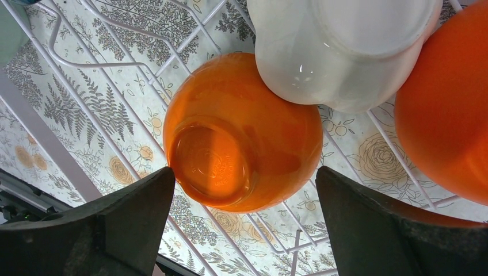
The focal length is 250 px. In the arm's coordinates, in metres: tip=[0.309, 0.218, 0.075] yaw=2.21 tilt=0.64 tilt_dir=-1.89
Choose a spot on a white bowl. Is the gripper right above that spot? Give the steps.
White bowl: pixel (340, 52)
Spot straight below the gripper: (245, 171)
Offset right in the picture ≈ 0.046 m
Offset up in the picture ≈ 0.067 m
Picture right, in the arm's axes = (cos(yaw), sin(yaw)) = (cos(2.21), sin(2.21)) = (-0.597, 0.803)
Picture up, in the arm's axes = (-sin(yaw), cos(yaw)) = (-0.803, -0.597)
Move = offset right · picture right + offset up · picture up = 0.046 · (-0.597, 0.803) + 0.067 · (-0.803, -0.597) = (-0.081, -0.003) m
New position = tip + move = (0.309, 0.218) + (-0.081, -0.003) = (0.228, 0.215) m
Distance to move = √((-0.081)² + (-0.003)²) = 0.081 m
Lined up (within 0.02 m)? 0.081 ≥ 0.02, so no
